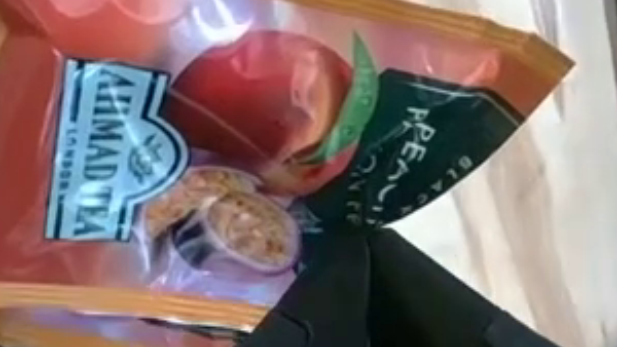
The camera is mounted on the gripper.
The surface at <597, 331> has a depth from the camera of 14.8 inches.
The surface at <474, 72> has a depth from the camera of 3.7 inches.
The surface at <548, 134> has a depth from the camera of 11.1 inches.
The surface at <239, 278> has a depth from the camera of 4.1 inches.
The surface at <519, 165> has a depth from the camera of 10.8 inches.
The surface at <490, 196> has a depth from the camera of 10.6 inches.
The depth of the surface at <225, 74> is 3.5 inches.
